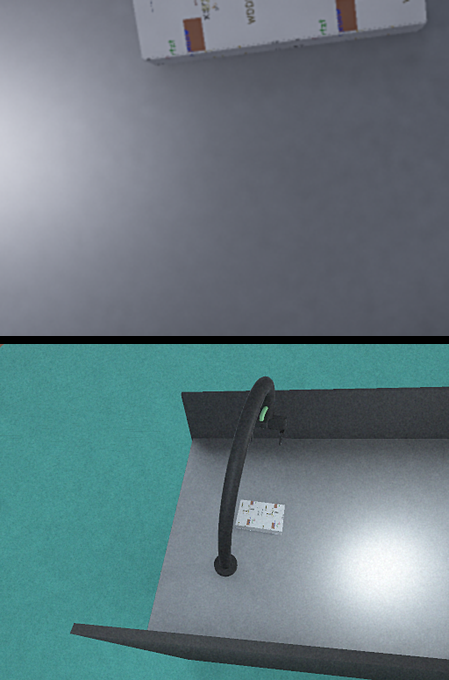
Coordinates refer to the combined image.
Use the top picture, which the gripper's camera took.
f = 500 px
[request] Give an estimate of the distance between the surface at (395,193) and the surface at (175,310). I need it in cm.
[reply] approx 19.5 cm
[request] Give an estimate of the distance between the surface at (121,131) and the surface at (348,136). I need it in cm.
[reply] approx 17.0 cm
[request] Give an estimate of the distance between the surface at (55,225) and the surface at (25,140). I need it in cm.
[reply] approx 6.8 cm
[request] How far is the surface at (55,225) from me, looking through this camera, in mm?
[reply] It's 416 mm away.
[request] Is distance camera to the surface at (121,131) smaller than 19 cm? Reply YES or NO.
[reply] NO
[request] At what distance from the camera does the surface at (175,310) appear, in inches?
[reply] About 15.8 in.
